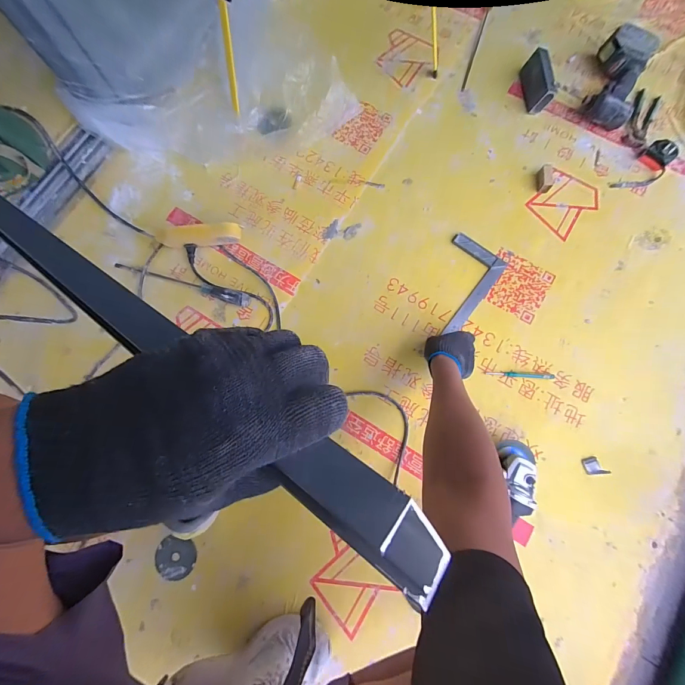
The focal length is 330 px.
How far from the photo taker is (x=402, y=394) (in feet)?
2.377

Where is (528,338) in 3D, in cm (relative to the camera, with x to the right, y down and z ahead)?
(41.3, -0.9, 73.8)

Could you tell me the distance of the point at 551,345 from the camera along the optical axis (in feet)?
2.405

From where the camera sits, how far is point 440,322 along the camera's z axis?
75.4cm

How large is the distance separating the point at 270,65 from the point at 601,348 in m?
0.966

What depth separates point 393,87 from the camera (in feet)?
2.807

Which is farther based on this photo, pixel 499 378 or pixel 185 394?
pixel 499 378

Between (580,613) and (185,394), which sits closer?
(185,394)

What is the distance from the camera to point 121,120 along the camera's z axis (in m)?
0.814

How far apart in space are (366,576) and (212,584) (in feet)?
1.001

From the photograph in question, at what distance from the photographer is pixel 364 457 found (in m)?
0.697

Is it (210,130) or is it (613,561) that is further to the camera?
(210,130)

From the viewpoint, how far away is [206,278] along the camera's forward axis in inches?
31.00

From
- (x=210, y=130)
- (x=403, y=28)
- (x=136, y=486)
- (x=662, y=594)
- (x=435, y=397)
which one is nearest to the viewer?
(x=136, y=486)

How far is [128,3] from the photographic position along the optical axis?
68.6 centimetres

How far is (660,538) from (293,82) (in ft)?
3.983

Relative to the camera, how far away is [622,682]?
0.592 meters

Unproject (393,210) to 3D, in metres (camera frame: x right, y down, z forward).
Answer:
(0.124, -0.322, 0.808)

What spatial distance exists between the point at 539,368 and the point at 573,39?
874 mm

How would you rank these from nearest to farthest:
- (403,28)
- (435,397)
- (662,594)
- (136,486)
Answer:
(136,486), (435,397), (662,594), (403,28)

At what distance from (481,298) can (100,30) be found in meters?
0.981

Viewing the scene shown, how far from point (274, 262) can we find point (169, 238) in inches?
9.88

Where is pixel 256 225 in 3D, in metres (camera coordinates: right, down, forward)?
(-0.209, -0.286, 0.810)
